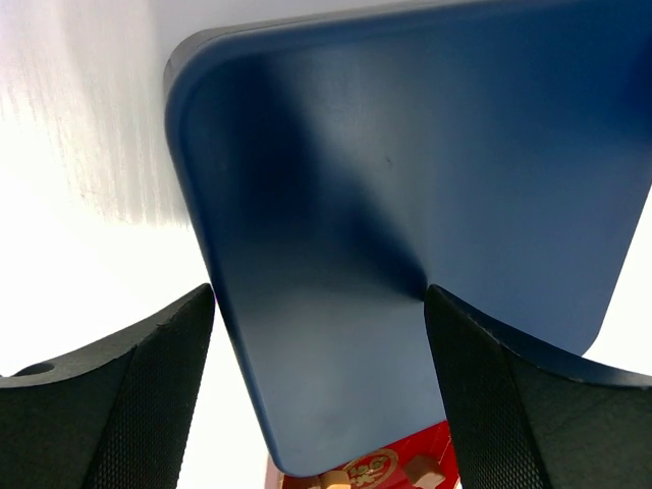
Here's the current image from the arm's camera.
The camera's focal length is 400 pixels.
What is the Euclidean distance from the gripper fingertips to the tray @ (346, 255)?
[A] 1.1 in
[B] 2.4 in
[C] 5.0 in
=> [A] 1.1 in
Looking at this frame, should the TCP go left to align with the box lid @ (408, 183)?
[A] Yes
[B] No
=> [B] No
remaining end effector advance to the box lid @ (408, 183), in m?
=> 0.012 m
